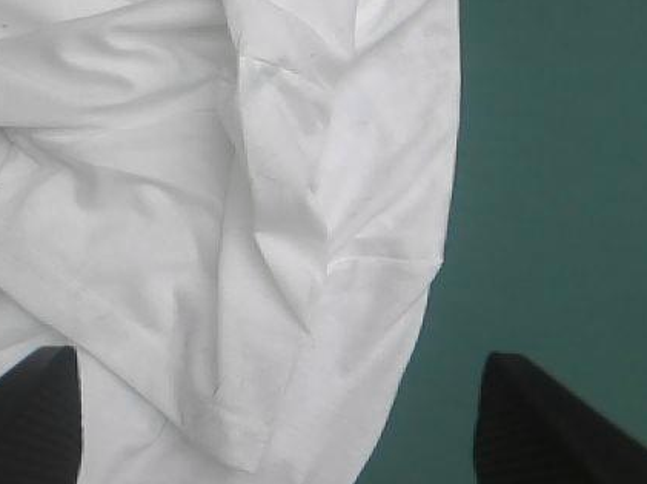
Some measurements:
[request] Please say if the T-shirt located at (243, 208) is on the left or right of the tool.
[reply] Hmm, left.
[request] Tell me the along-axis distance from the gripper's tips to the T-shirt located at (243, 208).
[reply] About 0.229 m, forward only.
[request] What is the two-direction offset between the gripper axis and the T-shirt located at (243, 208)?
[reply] The gripper should go 0.015 m left and 0.055 m down.
